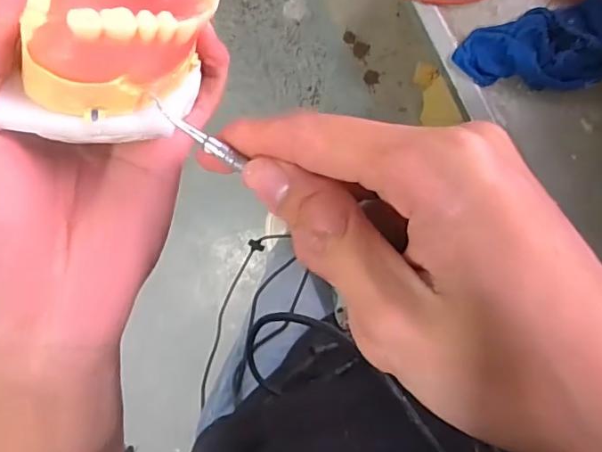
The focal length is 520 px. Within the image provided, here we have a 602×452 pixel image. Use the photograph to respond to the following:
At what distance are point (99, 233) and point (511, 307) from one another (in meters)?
0.126

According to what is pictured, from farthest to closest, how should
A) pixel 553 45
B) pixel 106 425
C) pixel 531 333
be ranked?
pixel 553 45
pixel 106 425
pixel 531 333

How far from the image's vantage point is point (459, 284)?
0.426 feet

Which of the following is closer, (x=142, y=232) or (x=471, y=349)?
(x=471, y=349)

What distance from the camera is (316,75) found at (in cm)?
129.4

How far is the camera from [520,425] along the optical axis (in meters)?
0.137

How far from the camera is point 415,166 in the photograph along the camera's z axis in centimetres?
12.8

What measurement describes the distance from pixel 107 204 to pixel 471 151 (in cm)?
11.8

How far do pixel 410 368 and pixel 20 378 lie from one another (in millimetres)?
125

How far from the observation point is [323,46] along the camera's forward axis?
127.4 centimetres

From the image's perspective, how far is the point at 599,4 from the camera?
0.540 meters

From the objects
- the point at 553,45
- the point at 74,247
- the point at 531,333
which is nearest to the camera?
the point at 531,333

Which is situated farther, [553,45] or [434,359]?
[553,45]

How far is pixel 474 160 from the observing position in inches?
4.97

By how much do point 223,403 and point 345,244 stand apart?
45.2 centimetres

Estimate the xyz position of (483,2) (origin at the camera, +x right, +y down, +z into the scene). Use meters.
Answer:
(0.203, -0.252, 0.562)

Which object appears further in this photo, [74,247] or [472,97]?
[472,97]

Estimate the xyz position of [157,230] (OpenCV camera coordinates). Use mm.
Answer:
(-51, 1, 185)

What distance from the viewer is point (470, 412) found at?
14.0 centimetres

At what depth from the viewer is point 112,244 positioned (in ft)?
0.571

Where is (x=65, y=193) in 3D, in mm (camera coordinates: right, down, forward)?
(-82, -12, 178)

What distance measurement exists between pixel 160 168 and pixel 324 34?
3.878 feet

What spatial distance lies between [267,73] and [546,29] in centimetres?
86.1
